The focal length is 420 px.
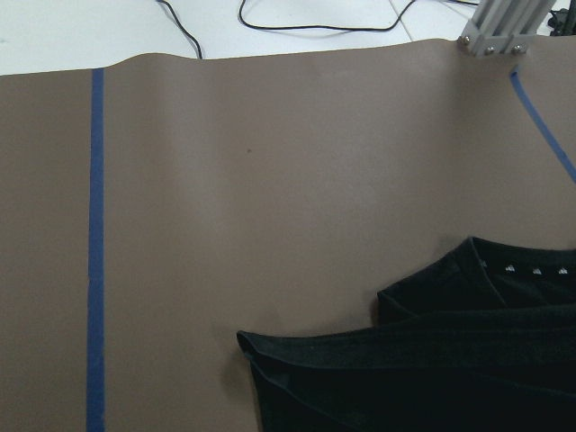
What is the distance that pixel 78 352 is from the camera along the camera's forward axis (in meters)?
0.257

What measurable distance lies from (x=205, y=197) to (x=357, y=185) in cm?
12.2

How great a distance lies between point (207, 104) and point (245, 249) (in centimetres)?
14.7

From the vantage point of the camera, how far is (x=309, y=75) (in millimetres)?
402

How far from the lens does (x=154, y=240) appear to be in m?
0.300

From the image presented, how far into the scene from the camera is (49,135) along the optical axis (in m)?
0.340

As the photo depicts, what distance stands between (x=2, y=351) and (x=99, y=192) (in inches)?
4.85

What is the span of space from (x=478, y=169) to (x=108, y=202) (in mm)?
303

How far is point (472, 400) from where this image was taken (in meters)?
0.257

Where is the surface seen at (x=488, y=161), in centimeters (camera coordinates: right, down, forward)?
(17.5, -5.0, 36.6)

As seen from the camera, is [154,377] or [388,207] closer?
[154,377]

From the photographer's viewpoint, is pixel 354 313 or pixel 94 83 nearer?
pixel 354 313

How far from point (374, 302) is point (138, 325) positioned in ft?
0.519

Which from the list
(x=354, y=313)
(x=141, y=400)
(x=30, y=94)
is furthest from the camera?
(x=30, y=94)

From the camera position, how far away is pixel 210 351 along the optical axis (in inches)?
10.40

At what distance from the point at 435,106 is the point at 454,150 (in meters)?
0.054

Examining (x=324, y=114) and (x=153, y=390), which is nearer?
(x=153, y=390)

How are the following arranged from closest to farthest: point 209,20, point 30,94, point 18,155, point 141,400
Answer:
point 141,400
point 18,155
point 30,94
point 209,20

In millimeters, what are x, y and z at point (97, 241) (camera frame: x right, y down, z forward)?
(-135, 16, 296)

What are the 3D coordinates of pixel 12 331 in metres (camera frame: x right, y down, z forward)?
(-0.172, 0.071, 0.260)

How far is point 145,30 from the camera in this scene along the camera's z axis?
22.71 inches

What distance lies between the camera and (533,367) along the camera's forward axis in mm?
269

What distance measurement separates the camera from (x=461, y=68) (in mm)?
425
